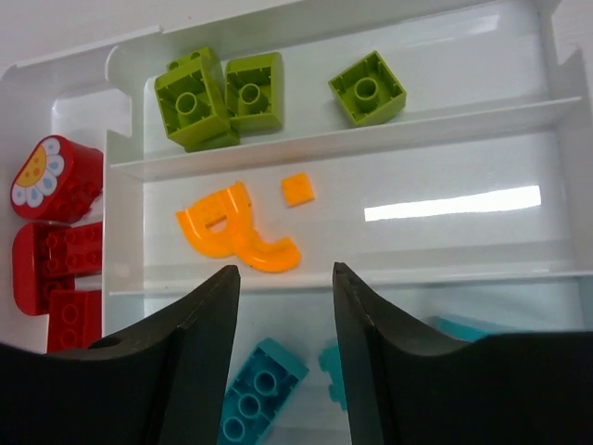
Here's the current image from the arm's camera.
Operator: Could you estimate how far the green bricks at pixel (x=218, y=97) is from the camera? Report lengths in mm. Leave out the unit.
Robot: 208
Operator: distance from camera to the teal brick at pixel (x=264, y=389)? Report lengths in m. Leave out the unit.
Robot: 0.198
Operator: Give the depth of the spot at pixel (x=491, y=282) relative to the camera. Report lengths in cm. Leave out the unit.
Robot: 19.5
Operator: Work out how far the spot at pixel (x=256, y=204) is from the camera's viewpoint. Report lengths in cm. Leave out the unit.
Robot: 23.5
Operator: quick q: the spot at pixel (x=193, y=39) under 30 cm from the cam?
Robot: yes
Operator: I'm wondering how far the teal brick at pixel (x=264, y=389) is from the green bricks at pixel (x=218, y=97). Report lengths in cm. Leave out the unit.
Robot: 16.4
